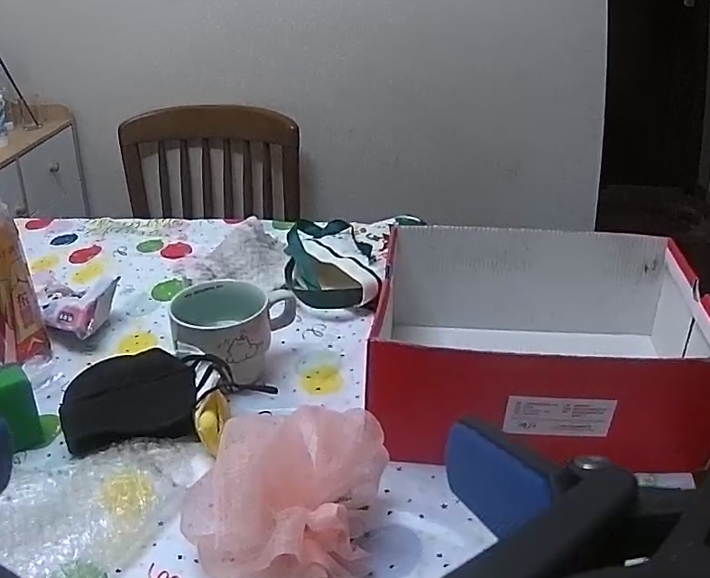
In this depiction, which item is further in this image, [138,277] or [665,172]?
[665,172]

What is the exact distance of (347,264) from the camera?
2.341 feet

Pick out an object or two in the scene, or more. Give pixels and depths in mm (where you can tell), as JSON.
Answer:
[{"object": "green mug", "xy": [229, 322]}, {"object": "red box", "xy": [544, 397], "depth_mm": 448}, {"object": "black face mask", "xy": [132, 397], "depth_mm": 512}, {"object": "pink mesh pouf", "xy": [294, 498]}]

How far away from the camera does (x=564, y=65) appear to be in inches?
56.66

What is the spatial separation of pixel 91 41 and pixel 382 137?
2.391ft

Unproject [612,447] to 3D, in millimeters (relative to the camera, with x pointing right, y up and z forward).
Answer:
(194, -116, 465)

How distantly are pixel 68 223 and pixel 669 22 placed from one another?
2.947 metres

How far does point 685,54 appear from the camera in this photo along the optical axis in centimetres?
285.5

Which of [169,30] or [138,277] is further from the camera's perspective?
[169,30]

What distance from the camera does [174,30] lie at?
1.421 m

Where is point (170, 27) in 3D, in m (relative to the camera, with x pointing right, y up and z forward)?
(-0.409, 0.601, 1.418)

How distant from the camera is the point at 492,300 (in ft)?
2.140

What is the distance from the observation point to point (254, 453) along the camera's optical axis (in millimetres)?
369

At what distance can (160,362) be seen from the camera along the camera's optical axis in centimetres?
54.9

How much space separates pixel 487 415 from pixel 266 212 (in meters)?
1.154

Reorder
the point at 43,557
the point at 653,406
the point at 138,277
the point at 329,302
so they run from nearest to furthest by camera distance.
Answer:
the point at 43,557 → the point at 653,406 → the point at 329,302 → the point at 138,277

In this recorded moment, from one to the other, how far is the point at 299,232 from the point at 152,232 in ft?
0.840

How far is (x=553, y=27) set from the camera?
1401 millimetres
